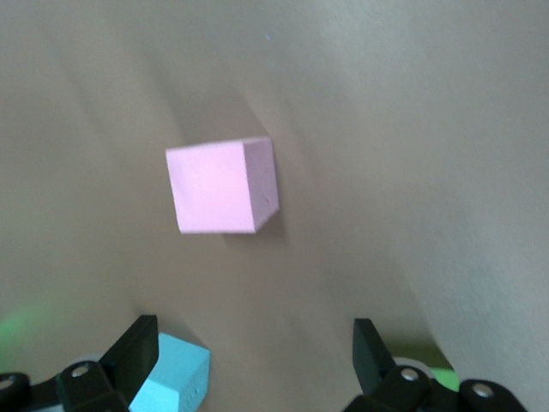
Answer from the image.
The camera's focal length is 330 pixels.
Give me the range from the camera to the loose pink block at [221, 184]. (Unit: cm) No need to be exact. Don't use digits. Answer: twenty-three centimetres
How far does the light-blue cube at [175, 378] sit from the loose pink block at [221, 184] (cm)? No need to be exact. Don't use digits. Answer: twenty centimetres
I want to know how far point [456, 226] is from point [315, 210]. (Unit: cm) No need to be exact. Don't use digits. Answer: eleven centimetres
Checking: how far is point [456, 226] from my camera right now (cm)? No need to be exact. Don't use digits. Answer: twenty-five centimetres
